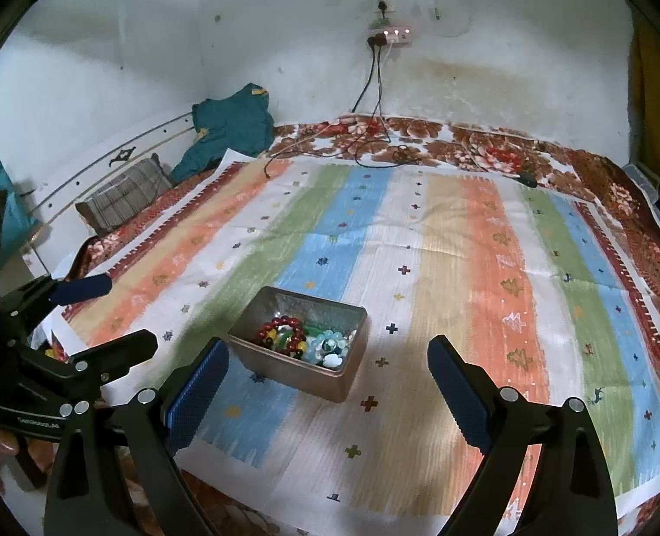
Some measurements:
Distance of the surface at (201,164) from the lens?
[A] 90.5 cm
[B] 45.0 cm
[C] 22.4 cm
A

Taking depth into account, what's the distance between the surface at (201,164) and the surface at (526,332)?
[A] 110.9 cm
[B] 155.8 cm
A

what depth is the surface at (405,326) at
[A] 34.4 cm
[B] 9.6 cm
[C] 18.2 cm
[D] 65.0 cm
A

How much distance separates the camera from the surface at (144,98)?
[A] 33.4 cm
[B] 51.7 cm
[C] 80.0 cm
C

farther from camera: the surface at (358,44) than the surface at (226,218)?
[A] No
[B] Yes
B

